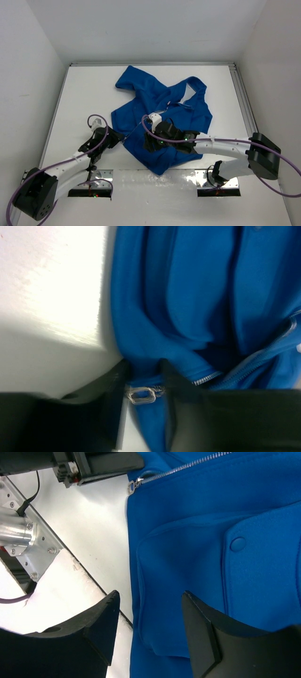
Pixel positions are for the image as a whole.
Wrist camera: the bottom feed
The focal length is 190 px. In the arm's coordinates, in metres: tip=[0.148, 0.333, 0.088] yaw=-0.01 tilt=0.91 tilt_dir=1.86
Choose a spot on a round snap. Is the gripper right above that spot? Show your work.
Round snap: at (237, 544)
Going straight down, the gripper lands at: (173, 586)
Error right in the image ≈ 0.070 m
Error up in the image ≈ 0.045 m
Image right, in the arm's axes = (cos(yaw), sin(yaw)) = (cos(-0.01), sin(-0.01)) = (1.000, -0.010)
Image up, in the arm's axes = (-sin(yaw), cos(yaw)) = (0.010, 1.000)
Move = error right × image right + error up × image up = 0.070 × (1.000, -0.010) + 0.045 × (0.010, 1.000) = (0.070, 0.044) m
Target = tip + move = (0.148, 0.333) + (0.070, 0.044) = (0.218, 0.377) m
Distance to move = √(0.070² + 0.044²) = 0.083 m
Lined up (within 0.02 m)? 0.083 ≥ 0.02, so no
